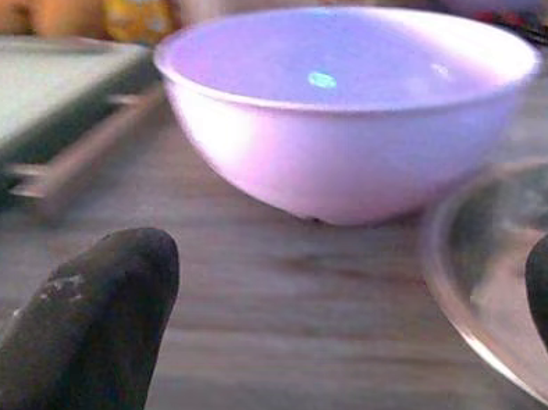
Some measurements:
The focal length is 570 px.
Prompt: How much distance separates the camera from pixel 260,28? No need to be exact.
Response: 11 in.

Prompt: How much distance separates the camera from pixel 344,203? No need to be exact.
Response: 7 in.

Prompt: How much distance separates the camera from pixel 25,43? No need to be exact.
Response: 16 in.

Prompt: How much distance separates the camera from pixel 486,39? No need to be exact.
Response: 9 in.

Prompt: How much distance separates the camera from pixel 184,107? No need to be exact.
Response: 8 in.

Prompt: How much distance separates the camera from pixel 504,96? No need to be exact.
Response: 7 in.

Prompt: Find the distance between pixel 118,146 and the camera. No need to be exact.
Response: 11 in.

